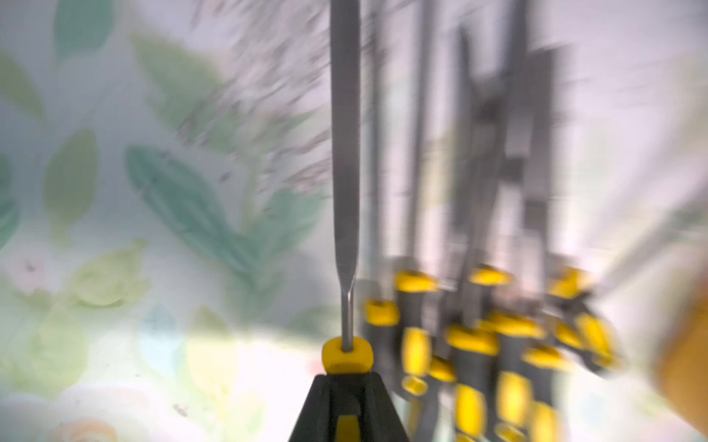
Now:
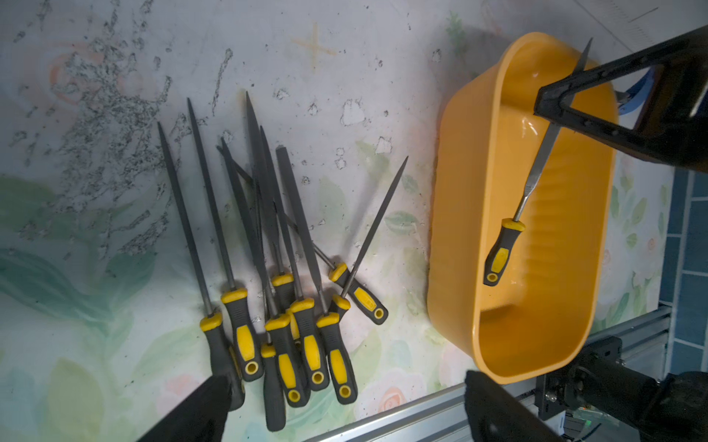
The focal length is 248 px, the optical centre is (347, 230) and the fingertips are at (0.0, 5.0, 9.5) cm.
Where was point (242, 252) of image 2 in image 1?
[437, 219]
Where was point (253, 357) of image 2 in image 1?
[421, 373]
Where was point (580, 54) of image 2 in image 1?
out of view
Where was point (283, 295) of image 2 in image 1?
[478, 298]
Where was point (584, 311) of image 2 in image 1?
out of view
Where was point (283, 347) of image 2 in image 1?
[468, 376]
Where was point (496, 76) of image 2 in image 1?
out of view
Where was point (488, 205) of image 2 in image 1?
out of view
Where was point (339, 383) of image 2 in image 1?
out of view
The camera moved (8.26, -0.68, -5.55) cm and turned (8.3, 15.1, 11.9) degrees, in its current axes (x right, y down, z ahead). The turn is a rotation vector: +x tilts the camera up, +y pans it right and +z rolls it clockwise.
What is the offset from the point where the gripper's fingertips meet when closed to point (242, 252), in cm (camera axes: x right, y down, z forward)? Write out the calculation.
Match in image 1: (437, 219)
Lens distortion: small
With the camera's turn undone = (437, 219) rotated by (-8.3, -15.1, -11.9) degrees = (368, 244)
Parallax in x = 368 − 242 = 126 px
Pixels from centre = 368 − 347 = 21 px
Depth = (focal length × move right − pixels from centre × move ahead) / parallax = (248 × 8.26 − 21 × (-5.55)) / 126 = (2048.48 − (-116.55)) / 126 = 2165.03 / 126 = 17.2 cm
Right of the camera = (x − centre x) × depth / focal length = (242 − 347) × 17.2 / 248 = -7.3 cm
Down from the camera = (y − centre y) × depth / focal length = (252 − 230) × 17.2 / 248 = 1.5 cm
Offset = (right, down, depth) − fingertips = (-7.3, 1.5, 17.2) − (0.0, 5.0, 9.5) = (-7.3, -3.5, 7.7) cm
Between the fingers? no
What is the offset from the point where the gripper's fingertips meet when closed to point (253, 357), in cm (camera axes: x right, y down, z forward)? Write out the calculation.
Match in image 1: (421, 373)
Lens distortion: small
With the camera's turn undone = (421, 373) rotated by (-8.3, -15.1, -11.9) degrees = (390, 402)
Parallax in x = 390 − 253 = 137 px
Pixels from centre = 390 − 347 = 43 px
Depth = (focal length × move right − pixels from centre × move ahead) / parallax = (248 × 8.26 − 43 × (-5.55)) / 137 = (2048.48 − (-238.65)) / 137 = 2287.13 / 137 = 16.7 cm
Right of the camera ≈ -6.3 cm
Down from the camera ≈ 7.9 cm
Offset = (right, down, depth) − fingertips = (-6.3, 7.9, 16.7) − (0.0, 5.0, 9.5) = (-6.3, 2.9, 7.2) cm
Between the fingers? no
